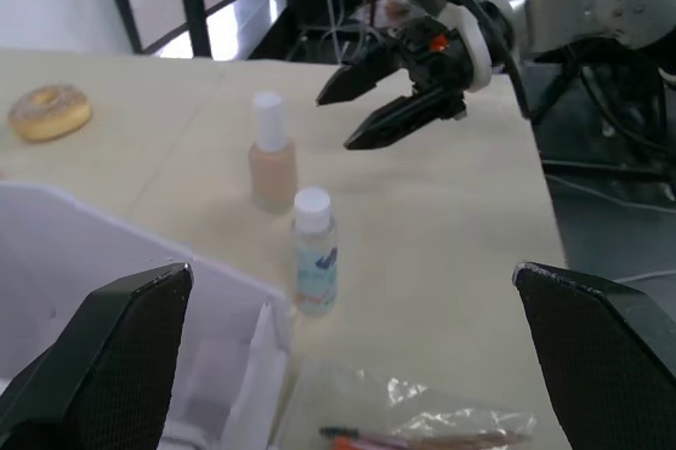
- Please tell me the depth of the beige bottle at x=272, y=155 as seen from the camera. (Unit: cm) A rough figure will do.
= 40
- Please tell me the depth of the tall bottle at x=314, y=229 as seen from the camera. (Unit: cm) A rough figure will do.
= 30
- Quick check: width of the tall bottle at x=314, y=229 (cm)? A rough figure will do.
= 3
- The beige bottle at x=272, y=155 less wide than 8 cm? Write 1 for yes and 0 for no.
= 1
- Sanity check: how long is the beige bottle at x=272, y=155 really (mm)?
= 109
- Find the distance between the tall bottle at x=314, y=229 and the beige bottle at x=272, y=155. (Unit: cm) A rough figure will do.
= 12
